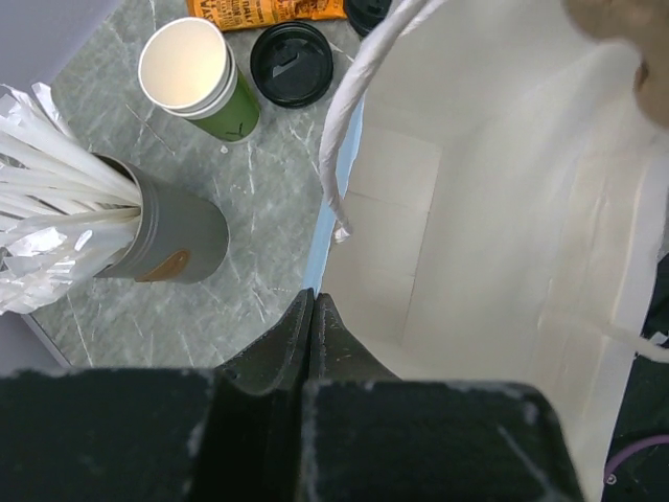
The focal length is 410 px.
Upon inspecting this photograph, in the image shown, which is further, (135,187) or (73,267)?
(135,187)

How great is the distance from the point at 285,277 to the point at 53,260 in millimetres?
235

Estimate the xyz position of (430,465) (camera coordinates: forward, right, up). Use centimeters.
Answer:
(3.0, 0.7, -1.6)

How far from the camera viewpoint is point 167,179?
1.663 ft

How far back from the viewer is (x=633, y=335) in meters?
0.16

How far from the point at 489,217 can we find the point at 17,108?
1.092ft

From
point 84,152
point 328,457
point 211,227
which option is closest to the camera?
point 328,457

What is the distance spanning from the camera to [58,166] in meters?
0.33

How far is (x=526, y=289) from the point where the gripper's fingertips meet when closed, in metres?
0.12

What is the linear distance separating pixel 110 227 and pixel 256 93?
26.3 cm

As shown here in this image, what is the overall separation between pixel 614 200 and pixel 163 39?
15.36 inches

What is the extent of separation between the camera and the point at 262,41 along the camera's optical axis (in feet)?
1.50

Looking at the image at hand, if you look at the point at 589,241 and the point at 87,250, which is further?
the point at 87,250

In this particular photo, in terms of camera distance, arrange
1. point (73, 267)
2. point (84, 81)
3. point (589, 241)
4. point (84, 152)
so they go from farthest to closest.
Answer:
1. point (84, 81)
2. point (84, 152)
3. point (73, 267)
4. point (589, 241)

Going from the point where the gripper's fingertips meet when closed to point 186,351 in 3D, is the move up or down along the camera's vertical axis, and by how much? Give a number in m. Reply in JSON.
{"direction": "down", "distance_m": 0.097}

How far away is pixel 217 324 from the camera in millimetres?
472

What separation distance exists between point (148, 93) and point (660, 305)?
524 mm

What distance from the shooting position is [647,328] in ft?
1.27

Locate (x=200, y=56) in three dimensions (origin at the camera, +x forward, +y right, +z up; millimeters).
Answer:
(373, -122, 181)

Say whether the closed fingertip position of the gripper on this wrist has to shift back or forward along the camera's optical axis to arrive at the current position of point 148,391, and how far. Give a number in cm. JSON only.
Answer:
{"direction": "back", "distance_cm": 11.6}

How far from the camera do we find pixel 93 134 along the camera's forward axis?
0.54 meters

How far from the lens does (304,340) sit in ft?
0.32

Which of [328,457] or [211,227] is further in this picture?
[211,227]

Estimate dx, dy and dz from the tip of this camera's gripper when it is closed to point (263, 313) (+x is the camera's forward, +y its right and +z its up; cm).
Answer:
(31.3, -7.2, -5.0)

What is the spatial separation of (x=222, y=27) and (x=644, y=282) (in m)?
0.51

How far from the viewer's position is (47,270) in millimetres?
268

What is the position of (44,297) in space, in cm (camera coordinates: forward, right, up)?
(27.1, -19.3, -2.9)
